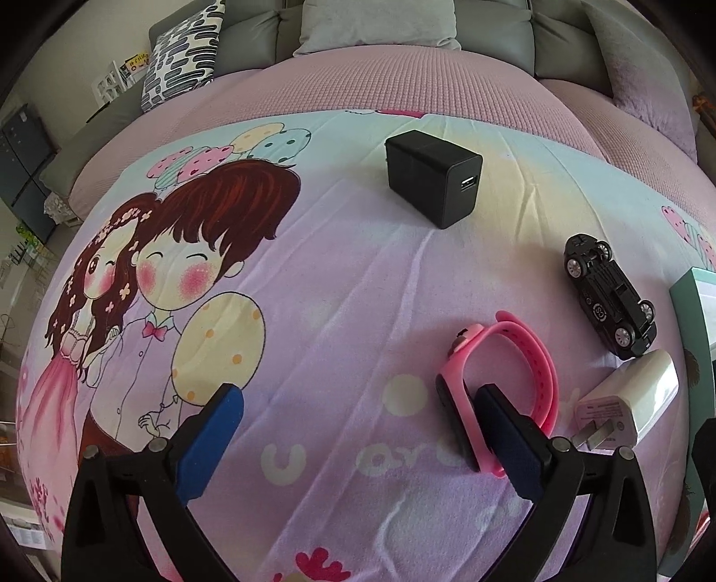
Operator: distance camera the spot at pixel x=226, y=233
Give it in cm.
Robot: Close to 16.3 cm.
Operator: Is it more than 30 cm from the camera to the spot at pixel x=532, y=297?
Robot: nope
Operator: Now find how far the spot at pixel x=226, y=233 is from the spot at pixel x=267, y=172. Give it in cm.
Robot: I'd say 6.4 cm.
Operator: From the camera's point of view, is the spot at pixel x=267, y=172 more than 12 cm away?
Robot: yep
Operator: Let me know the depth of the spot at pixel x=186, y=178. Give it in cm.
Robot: I'd say 20.7 cm.
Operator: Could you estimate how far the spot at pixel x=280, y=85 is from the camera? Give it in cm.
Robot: 33.4 cm.
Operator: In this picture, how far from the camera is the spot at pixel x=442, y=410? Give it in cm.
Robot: Its depth is about 10.7 cm.
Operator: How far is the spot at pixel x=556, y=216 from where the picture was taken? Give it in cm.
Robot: Somewhere near 14.1 cm.
